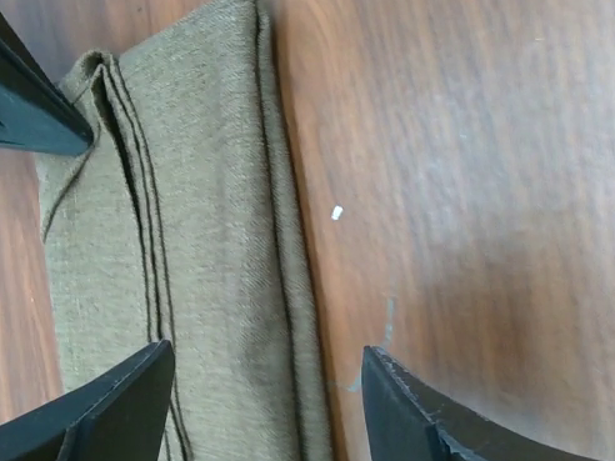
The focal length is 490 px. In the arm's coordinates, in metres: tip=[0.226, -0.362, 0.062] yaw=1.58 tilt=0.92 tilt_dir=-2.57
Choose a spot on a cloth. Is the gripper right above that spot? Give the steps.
Cloth: pixel (173, 225)
Spot straight below the gripper: (340, 330)
Offset right in the picture ≈ -0.083 m
Offset up in the picture ≈ 0.040 m
Picture right, in the arm's axes = (cos(yaw), sin(yaw)) = (cos(1.58), sin(1.58)) = (-0.009, 1.000)
Picture up, in the arm's axes = (-sin(yaw), cos(yaw)) = (-1.000, -0.009)
Move = offset right × picture right + offset up × picture up = -0.083 × (-0.009, 1.000) + 0.040 × (-1.000, -0.009) = (-0.039, -0.083) m
Target = tip + move = (0.226, -0.362) + (-0.039, -0.083) = (0.187, -0.445) m
Distance to move = √((-0.039)² + (-0.083)²) = 0.092 m
Lined up (within 0.02 m)? 0.092 ≥ 0.02, so no
